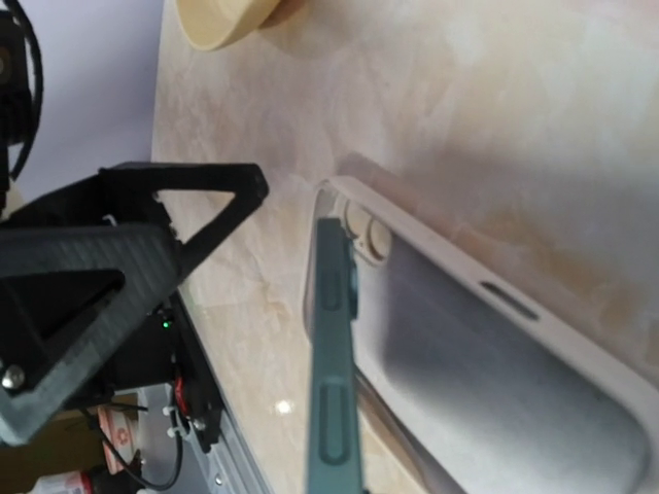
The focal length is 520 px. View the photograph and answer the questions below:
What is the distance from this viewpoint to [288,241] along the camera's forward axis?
0.26 meters

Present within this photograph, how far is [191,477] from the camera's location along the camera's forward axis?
1.611 ft

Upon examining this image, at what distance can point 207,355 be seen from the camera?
40.3 centimetres

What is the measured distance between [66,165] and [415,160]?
499mm

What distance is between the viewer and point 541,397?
12.0 cm

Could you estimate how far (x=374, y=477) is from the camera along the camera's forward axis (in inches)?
8.02

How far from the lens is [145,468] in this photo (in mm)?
798

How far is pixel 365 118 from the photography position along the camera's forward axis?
190mm

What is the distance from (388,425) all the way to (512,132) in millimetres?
111

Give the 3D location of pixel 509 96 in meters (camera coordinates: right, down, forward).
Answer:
(0.049, -0.040, 0.132)

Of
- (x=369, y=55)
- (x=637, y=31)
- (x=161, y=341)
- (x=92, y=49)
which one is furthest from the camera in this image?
(x=92, y=49)

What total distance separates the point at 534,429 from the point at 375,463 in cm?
9.4

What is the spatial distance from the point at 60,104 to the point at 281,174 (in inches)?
14.89

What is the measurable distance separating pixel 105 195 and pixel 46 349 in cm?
10.4

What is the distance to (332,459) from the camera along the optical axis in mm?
70

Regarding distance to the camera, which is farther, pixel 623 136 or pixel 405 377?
pixel 405 377

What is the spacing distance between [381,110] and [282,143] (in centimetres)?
8.1

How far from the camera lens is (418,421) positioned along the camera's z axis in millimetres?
168

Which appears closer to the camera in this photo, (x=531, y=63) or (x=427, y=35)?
(x=531, y=63)

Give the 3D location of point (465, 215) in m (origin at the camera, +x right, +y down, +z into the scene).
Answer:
(0.041, -0.009, 0.150)

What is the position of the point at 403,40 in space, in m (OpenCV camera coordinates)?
(0.026, -0.069, 0.167)

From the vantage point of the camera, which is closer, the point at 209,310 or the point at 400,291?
the point at 400,291

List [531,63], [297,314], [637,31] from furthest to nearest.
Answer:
[297,314] > [531,63] > [637,31]
